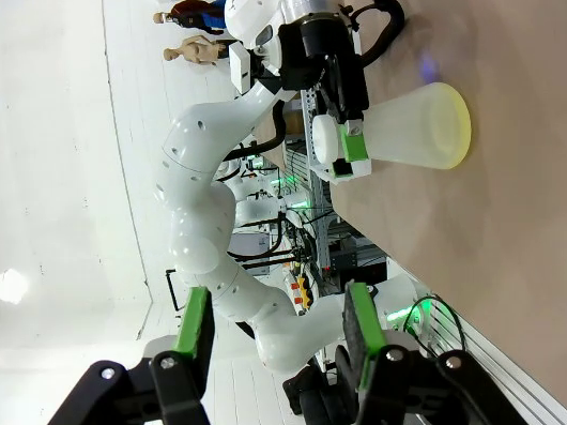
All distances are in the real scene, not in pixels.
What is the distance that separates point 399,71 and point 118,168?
4154 millimetres

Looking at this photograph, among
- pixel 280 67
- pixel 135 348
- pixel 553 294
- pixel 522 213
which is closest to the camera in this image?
pixel 553 294

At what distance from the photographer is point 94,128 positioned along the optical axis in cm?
394.8

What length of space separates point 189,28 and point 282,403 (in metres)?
3.928

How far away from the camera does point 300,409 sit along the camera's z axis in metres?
2.843

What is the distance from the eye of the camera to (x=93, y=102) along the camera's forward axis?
3867mm

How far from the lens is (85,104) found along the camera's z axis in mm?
3847

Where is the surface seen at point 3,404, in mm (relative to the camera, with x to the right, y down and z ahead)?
(-2814, 1992, 2867)

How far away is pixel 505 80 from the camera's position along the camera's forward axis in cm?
32.2

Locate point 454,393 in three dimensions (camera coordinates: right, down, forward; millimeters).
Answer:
(48, 50, 93)

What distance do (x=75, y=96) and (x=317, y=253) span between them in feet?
11.223

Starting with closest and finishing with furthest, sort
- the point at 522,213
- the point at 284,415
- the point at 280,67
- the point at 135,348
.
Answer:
1. the point at 522,213
2. the point at 280,67
3. the point at 284,415
4. the point at 135,348

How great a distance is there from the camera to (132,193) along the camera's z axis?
4.249m

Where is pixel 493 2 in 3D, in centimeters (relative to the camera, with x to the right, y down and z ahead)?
(21.0, -20.3, 30.3)

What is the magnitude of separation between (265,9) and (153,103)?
3.995m

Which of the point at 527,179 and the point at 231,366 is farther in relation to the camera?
the point at 231,366

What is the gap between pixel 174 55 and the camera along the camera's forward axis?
3.928m

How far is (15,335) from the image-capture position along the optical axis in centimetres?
382.5

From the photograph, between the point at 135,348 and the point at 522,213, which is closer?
the point at 522,213

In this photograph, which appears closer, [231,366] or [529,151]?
[529,151]

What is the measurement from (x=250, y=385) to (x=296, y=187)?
2.012 metres

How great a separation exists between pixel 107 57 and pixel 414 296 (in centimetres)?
415.4

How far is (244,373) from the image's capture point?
336.9 cm
